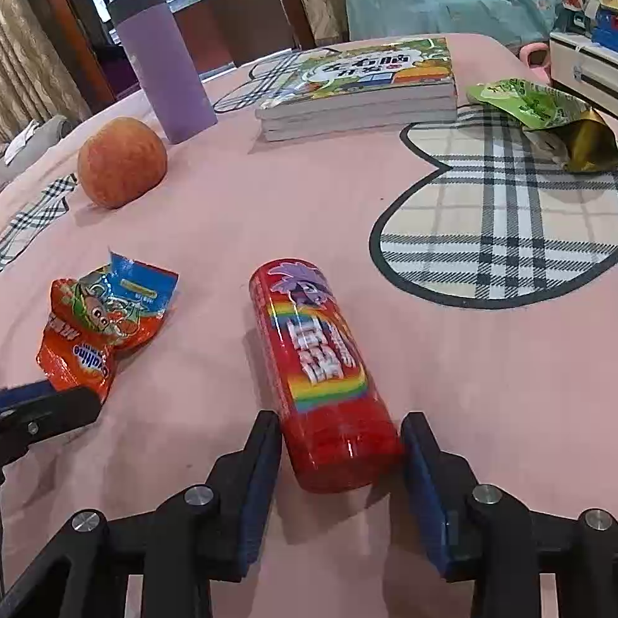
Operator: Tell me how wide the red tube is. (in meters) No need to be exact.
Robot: 0.03
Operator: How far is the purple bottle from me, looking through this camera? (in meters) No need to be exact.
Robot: 0.26
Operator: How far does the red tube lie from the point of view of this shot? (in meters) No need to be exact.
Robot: 0.10
